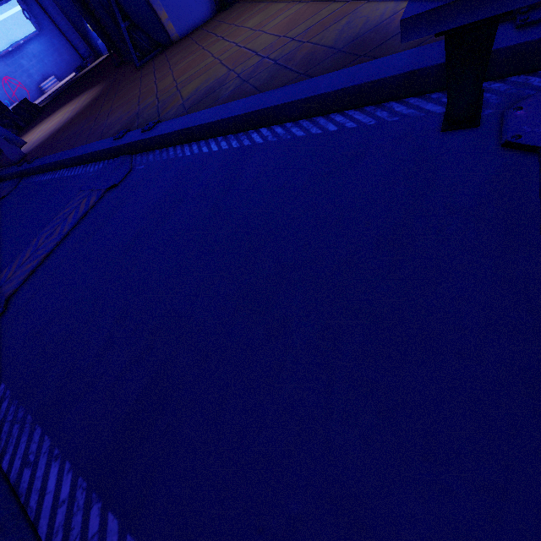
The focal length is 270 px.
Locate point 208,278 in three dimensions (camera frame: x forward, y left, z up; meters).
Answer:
(1.80, 0.41, -0.05)

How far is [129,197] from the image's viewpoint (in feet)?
10.4

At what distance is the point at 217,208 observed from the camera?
7.38 ft

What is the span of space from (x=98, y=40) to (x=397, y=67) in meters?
32.9

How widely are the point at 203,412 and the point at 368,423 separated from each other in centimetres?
74

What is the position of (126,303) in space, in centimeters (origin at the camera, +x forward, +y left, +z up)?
(202, 108, -24)

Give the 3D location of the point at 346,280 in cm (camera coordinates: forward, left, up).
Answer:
(137, -38, -5)

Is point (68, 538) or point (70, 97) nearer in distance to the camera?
point (68, 538)

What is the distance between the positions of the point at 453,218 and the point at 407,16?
0.97 m

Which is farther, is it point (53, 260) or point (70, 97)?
point (70, 97)

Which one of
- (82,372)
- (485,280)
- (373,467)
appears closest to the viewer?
(373,467)

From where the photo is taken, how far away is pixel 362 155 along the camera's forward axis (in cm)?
187

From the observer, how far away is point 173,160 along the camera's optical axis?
10.7ft

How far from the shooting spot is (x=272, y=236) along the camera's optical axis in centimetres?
178

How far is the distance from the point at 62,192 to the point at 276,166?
419 centimetres

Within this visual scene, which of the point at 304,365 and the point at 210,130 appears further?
the point at 210,130

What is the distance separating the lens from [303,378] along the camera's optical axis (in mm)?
1179

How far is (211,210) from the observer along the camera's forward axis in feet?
7.46

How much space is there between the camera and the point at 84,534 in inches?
46.6

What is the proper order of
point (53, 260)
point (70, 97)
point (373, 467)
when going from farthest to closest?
point (70, 97)
point (53, 260)
point (373, 467)

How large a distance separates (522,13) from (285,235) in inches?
82.2

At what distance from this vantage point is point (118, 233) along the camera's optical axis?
9.00 ft

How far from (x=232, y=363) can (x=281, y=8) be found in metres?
6.59
